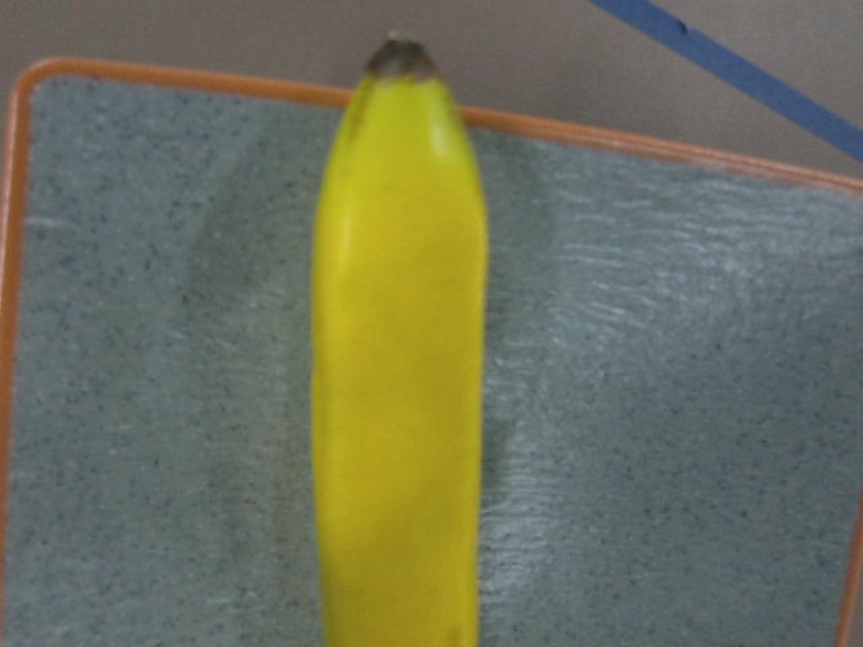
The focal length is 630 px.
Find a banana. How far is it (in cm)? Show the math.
Location: (399, 262)
Edges: (313, 342), (482, 342)
Size in the image = 482 − 313 = 169 px
Physical size ≈ 3.4 cm
Depth = focal length × physical size / size in the image = 630 × 3.4 / 169 = 12.7 cm
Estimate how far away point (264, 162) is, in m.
0.127
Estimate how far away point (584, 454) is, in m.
0.164
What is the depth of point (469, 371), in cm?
12.7
